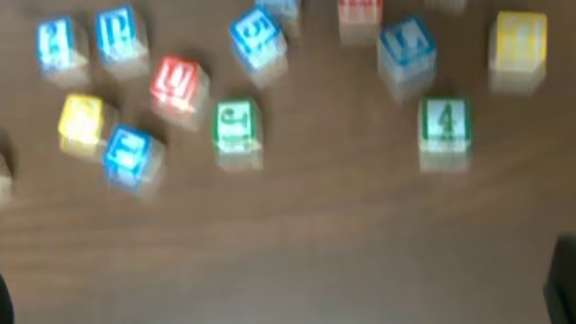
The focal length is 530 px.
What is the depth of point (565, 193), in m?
0.341
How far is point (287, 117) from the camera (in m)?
0.394
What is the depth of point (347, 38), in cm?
40.3
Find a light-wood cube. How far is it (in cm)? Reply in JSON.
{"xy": [519, 30], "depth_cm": 34.8}
